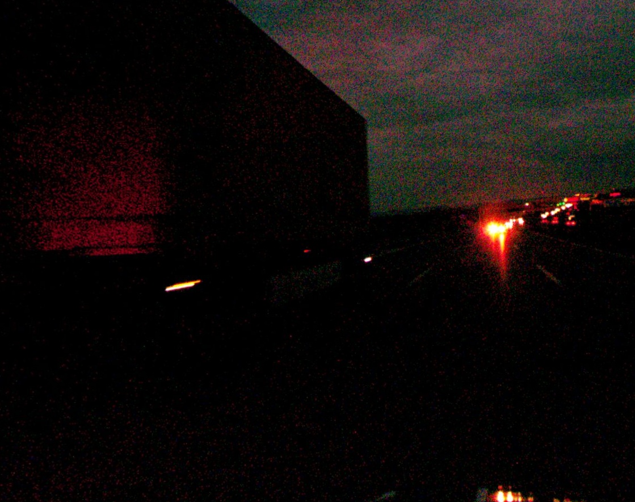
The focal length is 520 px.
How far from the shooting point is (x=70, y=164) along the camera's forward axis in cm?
537

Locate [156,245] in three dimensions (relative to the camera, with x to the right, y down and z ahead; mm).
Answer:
(-1295, -51, 5090)

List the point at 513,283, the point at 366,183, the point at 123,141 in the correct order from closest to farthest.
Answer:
1. the point at 123,141
2. the point at 366,183
3. the point at 513,283

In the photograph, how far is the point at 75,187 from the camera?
212 inches

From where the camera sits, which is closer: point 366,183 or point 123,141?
point 123,141

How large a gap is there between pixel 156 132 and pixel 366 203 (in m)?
7.15

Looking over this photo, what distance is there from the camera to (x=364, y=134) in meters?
11.7

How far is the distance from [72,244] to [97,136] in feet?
3.14

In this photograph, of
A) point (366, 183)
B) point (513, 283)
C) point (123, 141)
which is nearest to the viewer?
point (123, 141)

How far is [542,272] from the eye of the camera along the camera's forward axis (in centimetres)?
1525

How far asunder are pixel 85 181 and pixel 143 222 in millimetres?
659

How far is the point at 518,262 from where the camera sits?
19491mm

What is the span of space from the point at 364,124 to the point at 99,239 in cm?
751

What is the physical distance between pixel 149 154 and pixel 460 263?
17.2 meters

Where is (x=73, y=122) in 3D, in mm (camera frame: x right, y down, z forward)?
(-2007, -1124, 5355)

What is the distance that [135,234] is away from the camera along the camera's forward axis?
205 inches

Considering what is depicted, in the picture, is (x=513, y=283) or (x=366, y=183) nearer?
(x=366, y=183)

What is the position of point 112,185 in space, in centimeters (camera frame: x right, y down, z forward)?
(-168, -57, 526)

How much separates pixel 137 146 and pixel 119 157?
0.60 feet

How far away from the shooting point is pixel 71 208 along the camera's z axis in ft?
17.7

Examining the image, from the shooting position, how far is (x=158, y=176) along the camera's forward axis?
5.05m

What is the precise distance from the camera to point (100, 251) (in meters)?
5.27
